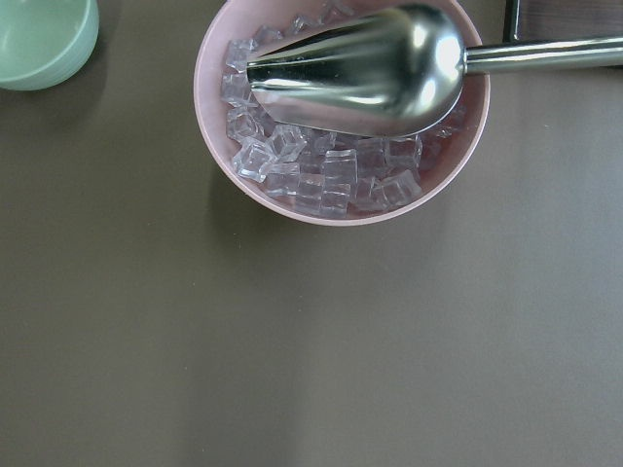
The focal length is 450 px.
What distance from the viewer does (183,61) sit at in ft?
1.357

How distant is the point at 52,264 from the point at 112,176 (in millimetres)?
91

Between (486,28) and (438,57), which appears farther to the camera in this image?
(486,28)

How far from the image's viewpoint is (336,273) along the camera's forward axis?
1.242 feet

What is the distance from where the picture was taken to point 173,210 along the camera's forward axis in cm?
39.1

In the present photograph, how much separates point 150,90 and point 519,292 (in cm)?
36.7

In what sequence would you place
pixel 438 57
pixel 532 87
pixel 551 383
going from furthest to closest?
pixel 532 87, pixel 551 383, pixel 438 57

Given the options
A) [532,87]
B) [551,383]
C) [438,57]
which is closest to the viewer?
[438,57]

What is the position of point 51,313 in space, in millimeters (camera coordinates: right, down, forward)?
(-221, 69, 379)

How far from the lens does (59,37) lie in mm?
412

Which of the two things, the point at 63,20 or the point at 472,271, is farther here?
the point at 63,20

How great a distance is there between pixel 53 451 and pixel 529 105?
49.6 centimetres

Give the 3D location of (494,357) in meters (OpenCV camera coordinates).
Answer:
(0.147, 0.102, 0.364)

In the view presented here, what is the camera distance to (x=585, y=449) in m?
0.350

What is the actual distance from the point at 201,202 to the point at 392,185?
0.170 metres

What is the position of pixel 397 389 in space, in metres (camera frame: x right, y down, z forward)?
(0.068, 0.127, 0.362)

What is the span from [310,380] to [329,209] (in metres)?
0.141

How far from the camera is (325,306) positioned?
0.374 m

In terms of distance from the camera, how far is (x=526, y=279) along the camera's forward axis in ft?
1.225

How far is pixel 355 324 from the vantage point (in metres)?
0.371

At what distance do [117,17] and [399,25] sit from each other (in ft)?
0.940

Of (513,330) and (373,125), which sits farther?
(513,330)

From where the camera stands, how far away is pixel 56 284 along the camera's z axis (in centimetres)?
38.3
